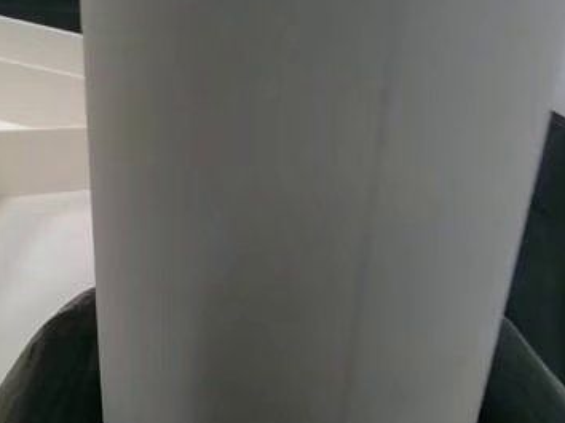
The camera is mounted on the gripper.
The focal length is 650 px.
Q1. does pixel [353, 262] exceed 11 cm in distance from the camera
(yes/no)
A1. no

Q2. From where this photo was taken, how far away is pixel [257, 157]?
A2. ~5.1 cm

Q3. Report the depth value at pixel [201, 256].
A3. ~5.2 cm

